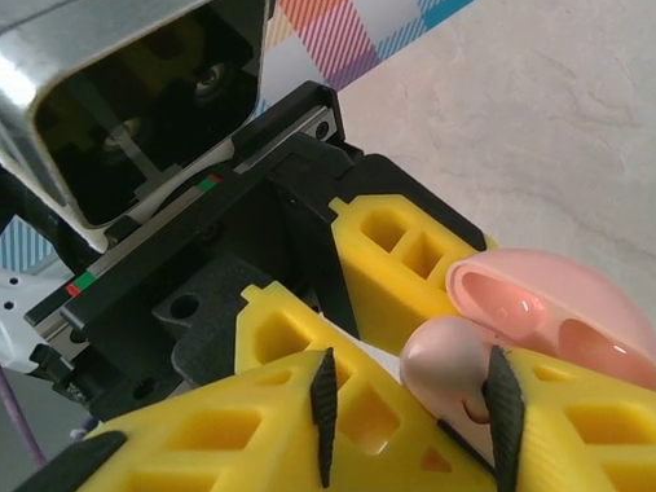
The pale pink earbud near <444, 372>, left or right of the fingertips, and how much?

0.006 m to the right.

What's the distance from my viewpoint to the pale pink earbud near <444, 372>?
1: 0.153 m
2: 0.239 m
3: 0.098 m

3: 0.098 m

